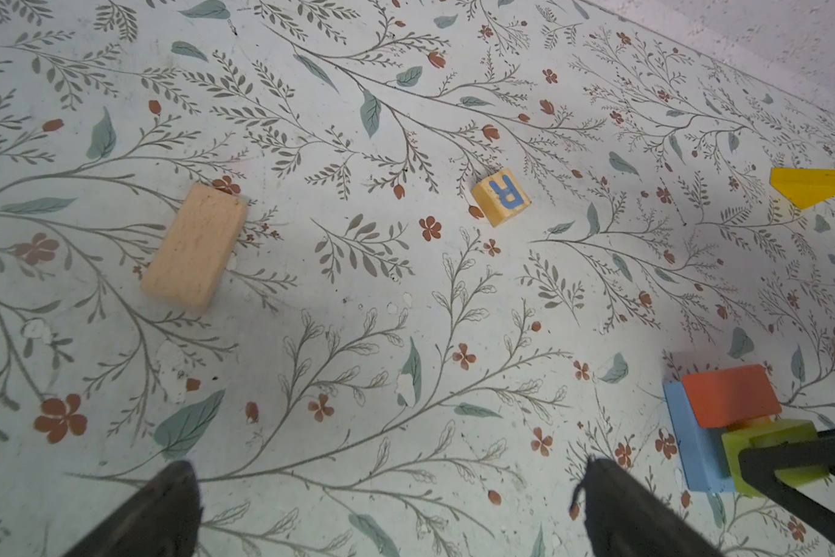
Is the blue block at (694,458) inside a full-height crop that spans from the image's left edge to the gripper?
no
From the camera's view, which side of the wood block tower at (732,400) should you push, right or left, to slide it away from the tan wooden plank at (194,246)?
left
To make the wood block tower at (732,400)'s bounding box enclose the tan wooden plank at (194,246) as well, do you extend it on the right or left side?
left
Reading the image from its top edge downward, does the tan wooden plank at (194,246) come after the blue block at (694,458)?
no
